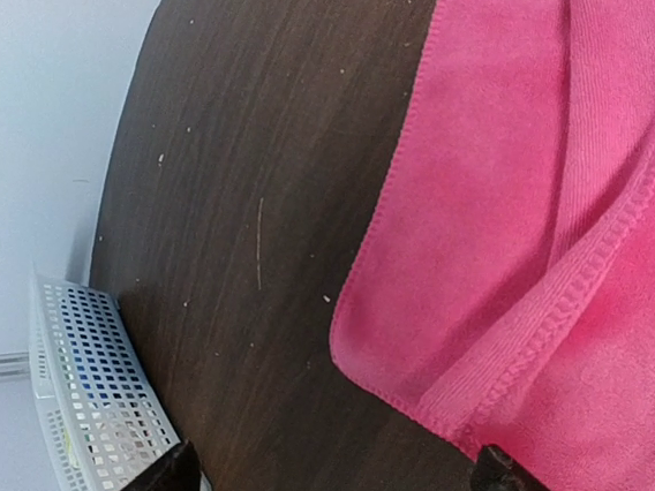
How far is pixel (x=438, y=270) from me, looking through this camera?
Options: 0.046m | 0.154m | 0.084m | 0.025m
0.154m
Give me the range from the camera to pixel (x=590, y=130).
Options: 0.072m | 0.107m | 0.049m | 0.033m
0.107m
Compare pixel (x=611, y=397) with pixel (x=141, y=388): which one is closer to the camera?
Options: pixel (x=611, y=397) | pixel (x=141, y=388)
pixel (x=611, y=397)
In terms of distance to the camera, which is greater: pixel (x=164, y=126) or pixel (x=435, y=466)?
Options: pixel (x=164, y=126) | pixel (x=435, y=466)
pixel (x=164, y=126)
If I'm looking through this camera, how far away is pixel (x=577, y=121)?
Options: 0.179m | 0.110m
0.110m
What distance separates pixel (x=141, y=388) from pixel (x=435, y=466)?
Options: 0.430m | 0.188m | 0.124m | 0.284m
0.284m
